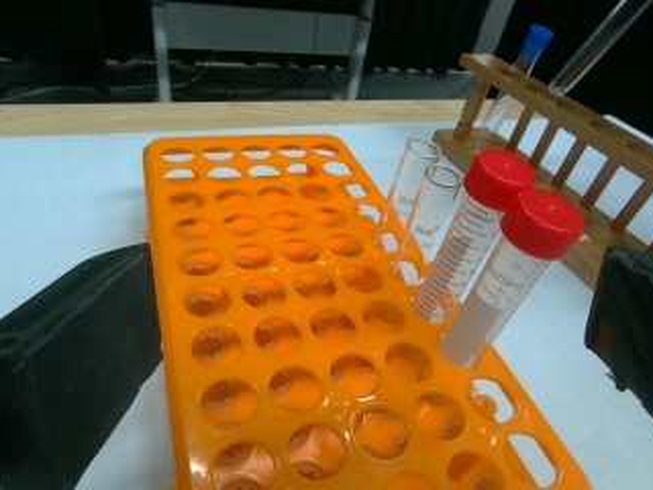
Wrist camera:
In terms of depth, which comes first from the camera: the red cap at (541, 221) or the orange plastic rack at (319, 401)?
The red cap.
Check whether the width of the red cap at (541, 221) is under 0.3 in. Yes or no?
No.
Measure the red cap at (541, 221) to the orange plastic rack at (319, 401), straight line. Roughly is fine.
9 cm.
